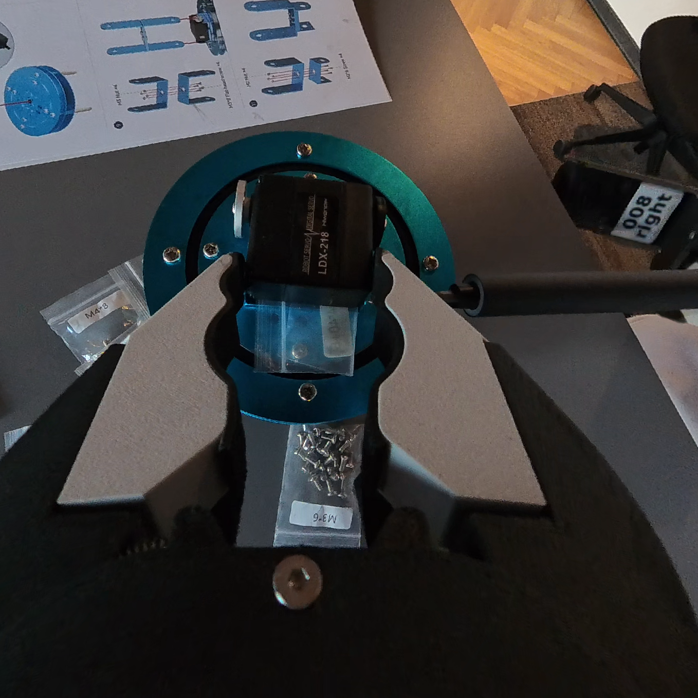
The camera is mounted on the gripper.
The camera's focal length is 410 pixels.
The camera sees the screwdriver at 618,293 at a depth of 167 millimeters.
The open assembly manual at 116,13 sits 225 millimeters from the camera.
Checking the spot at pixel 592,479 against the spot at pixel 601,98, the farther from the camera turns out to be the spot at pixel 601,98.
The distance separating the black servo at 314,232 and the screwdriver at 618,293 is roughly 120 millimeters.
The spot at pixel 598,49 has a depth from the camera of 2004 millimeters.
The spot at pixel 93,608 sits 50 millimeters from the camera.
